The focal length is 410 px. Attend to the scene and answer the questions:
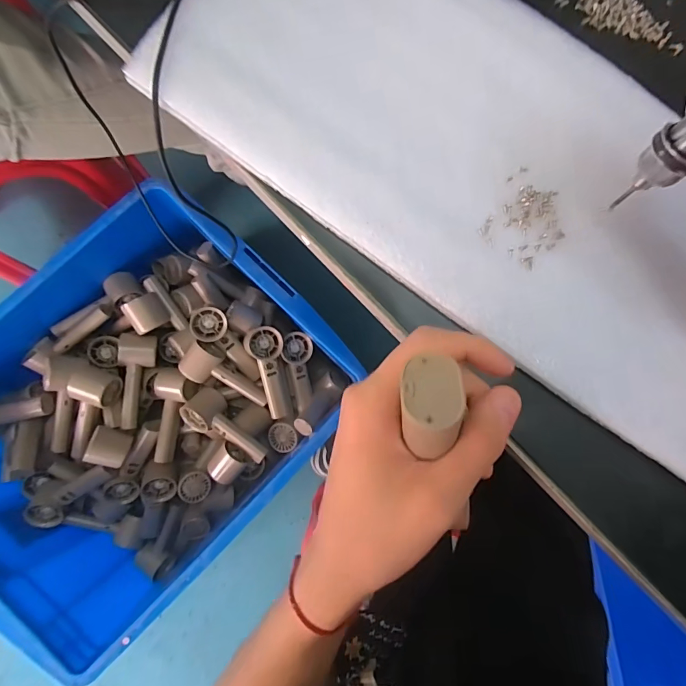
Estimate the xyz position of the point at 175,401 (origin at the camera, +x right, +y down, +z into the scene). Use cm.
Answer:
(-27.9, 9.7, 70.9)

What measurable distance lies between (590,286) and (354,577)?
0.202 metres

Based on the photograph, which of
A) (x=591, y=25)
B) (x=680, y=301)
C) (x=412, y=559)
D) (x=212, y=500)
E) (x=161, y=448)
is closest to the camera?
(x=412, y=559)

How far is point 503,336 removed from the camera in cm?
23.7

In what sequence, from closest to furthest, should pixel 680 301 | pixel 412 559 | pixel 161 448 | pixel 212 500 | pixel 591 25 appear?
1. pixel 412 559
2. pixel 680 301
3. pixel 591 25
4. pixel 161 448
5. pixel 212 500

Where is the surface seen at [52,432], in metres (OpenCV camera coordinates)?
(-0.485, 0.148, 0.716)

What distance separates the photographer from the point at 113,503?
2.480 feet

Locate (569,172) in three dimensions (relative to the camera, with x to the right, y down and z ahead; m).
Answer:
(0.139, -0.104, 0.244)

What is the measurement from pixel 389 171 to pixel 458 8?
0.116 metres

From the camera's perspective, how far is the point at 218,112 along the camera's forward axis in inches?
9.74

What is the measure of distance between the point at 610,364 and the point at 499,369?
3.49 inches

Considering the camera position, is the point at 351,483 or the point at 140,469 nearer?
the point at 351,483

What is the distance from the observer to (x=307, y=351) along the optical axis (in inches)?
28.86

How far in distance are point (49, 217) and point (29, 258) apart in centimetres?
11.9

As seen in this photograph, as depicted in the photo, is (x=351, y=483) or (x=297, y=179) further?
(x=297, y=179)

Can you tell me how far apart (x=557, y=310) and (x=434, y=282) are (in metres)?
0.074

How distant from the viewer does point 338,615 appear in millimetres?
194

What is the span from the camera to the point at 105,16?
255mm

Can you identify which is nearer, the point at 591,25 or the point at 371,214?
the point at 371,214

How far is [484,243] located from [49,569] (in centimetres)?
79.4

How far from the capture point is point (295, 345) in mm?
733

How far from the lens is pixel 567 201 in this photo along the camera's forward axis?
9.60 inches

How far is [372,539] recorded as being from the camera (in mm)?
182
